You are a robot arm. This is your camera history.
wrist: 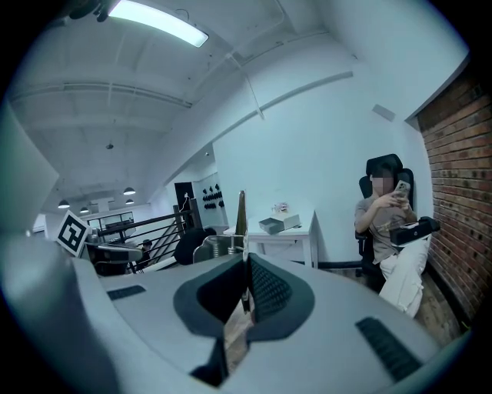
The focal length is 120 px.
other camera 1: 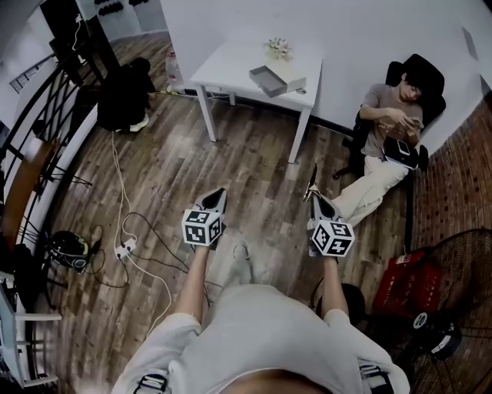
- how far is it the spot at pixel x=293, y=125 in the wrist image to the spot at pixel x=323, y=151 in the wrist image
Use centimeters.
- 46.2 centimeters
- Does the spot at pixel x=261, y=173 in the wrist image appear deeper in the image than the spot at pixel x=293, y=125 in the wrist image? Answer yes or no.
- yes
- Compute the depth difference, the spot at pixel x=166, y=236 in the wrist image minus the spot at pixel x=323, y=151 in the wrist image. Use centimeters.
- 215.2 centimeters
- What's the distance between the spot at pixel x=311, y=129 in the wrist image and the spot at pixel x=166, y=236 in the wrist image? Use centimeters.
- 445.1 centimeters
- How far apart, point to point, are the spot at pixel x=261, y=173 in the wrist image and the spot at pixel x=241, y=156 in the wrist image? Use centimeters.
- 40.9 centimeters
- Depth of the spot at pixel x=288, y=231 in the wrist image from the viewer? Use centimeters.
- 79.1 centimeters
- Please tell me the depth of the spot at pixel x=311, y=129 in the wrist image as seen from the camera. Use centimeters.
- 107.7 centimeters
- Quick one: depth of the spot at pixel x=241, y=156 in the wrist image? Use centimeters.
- 164.6 centimeters
